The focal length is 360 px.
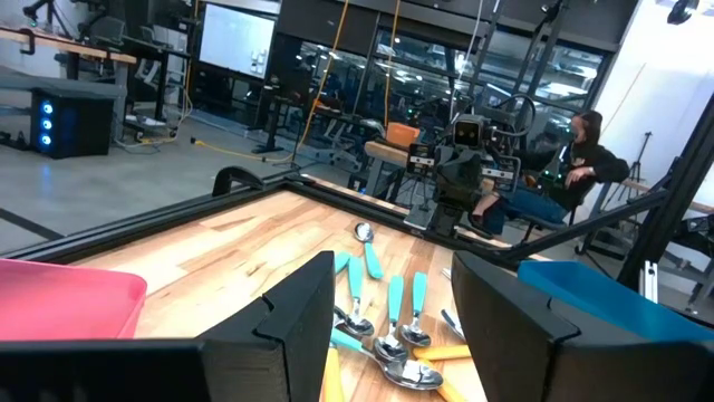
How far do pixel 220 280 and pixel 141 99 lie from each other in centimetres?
483.7

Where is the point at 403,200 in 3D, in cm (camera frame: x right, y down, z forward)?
(40.7, -3.7, 345.7)

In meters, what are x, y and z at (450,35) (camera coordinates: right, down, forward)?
(1.159, -2.189, 4.653)

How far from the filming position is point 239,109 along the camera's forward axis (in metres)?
5.290

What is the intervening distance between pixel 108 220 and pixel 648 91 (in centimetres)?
589.7

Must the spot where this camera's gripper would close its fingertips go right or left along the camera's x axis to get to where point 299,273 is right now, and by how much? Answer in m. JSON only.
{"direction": "left", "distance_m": 0.025}

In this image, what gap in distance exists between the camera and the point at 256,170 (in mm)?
3882

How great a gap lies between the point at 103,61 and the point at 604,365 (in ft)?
13.844

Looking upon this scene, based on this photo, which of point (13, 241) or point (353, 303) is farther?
point (13, 241)

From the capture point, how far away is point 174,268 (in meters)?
0.422

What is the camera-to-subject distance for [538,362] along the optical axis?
6.4 centimetres

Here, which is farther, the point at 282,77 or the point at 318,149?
the point at 318,149

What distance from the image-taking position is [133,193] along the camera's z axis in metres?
2.562

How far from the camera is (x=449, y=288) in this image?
0.570 m

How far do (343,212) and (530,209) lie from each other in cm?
203.1

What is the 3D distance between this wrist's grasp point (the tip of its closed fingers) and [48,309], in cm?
30.2

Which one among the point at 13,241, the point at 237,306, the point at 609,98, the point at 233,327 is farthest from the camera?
the point at 609,98

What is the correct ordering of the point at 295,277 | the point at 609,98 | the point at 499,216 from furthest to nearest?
1. the point at 609,98
2. the point at 499,216
3. the point at 295,277

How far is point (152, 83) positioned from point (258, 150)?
1.425 m

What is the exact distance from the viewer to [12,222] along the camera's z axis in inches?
72.52

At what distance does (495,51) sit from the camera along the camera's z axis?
15.469 feet

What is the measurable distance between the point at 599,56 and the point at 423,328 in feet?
18.586

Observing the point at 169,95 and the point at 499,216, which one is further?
the point at 169,95

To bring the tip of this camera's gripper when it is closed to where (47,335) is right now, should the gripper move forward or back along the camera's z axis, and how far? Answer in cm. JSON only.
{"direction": "forward", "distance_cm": 16.9}

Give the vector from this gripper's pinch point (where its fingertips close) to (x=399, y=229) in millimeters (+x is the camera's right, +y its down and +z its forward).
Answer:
(74, 35, 664)

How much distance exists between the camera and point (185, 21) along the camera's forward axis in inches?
141.48

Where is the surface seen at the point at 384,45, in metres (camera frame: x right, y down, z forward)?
(0.310, -2.078, 4.707)
